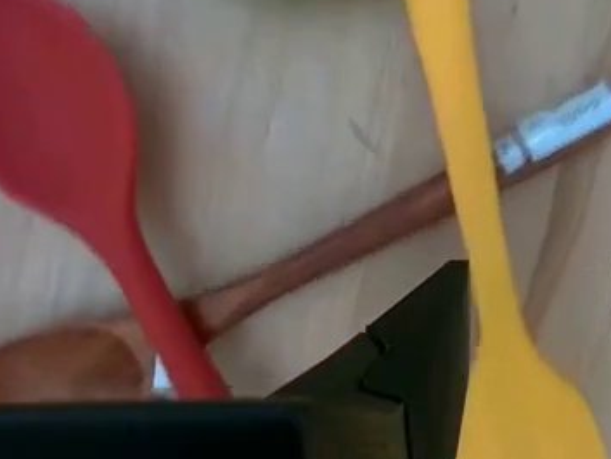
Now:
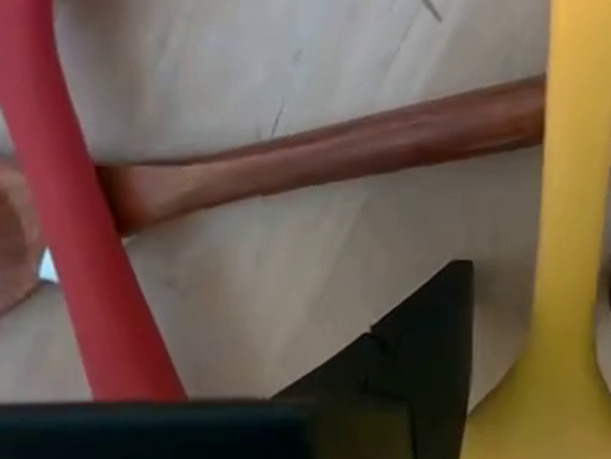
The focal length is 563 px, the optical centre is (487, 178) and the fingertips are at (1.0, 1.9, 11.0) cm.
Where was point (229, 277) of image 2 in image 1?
[280, 355]
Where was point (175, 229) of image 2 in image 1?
[238, 331]
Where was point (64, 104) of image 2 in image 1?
[156, 269]
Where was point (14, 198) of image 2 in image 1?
[129, 341]
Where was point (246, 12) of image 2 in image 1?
[255, 183]
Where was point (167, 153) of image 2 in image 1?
[222, 282]
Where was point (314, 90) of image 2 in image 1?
[309, 220]
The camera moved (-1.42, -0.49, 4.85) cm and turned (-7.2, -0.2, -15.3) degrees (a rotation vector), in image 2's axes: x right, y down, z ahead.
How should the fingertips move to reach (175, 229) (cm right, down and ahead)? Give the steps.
In image 1: (238, 331)
Lens distortion: small
Without the rotation = (238, 331) rotated by (7.2, 0.2, 15.3) degrees = (223, 189)
Shift in x = 223 - 175 = 48 px
Pixels from centre = 223 - 487 = -264 px
Depth = (focal length * move right - pixels from centre * move ahead) / shift = (563 * (-1.42) - (-264) * 4.85) / 48 = (-799.46 - (-1280.4)) / 48 = 480.94 / 48 = 10.0 cm
Right of the camera = (x - centre x) * depth / focal length = (175 - 487) * 10.0 / 563 = -5.5 cm
Down from the camera = (y - centre y) * depth / focal length = (229 - 178) * 10.0 / 563 = 0.9 cm
From the fingertips = (right, down, depth) - fingertips = (-5.5, 0.9, 10.0) - (1.0, 1.9, 11.0) = (-6.5, -1.0, -1.0) cm
Would the fingertips close on that exact spot? no
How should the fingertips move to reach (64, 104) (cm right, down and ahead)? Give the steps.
In image 1: (156, 269)
Lens distortion: small
Without the rotation = (156, 269) rotated by (7.2, 0.2, 15.3) degrees = (157, 109)
Shift in x = 157 - 64 = 93 px
Pixels from centre = 157 - 487 = -330 px
Depth = (focal length * move right - pixels from centre * move ahead) / shift = (563 * (-1.42) - (-330) * 4.85) / 93 = (-799.46 - (-1600.5)) / 93 = 801.04 / 93 = 8.6 cm
Right of the camera = (x - centre x) * depth / focal length = (64 - 487) * 8.6 / 563 = -6.5 cm
Down from the camera = (y - centre y) * depth / focal length = (104 - 178) * 8.6 / 563 = -1.1 cm
From the fingertips = (right, down, depth) - fingertips = (-6.5, -1.1, 8.6) - (1.0, 1.9, 11.0) = (-7.5, -3.0, -2.4) cm
Would the fingertips close on that exact spot? no
